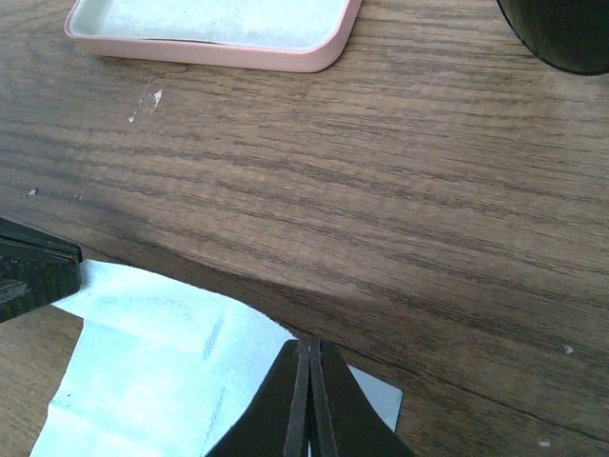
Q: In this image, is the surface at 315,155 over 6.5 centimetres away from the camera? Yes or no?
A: yes
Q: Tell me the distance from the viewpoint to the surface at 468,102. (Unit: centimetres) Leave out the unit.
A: 14.2
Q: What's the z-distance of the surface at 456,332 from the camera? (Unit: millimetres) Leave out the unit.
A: 120
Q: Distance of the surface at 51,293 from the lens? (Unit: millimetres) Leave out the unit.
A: 133
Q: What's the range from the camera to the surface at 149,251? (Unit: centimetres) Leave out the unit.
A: 16.4
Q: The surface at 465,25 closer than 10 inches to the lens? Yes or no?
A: yes
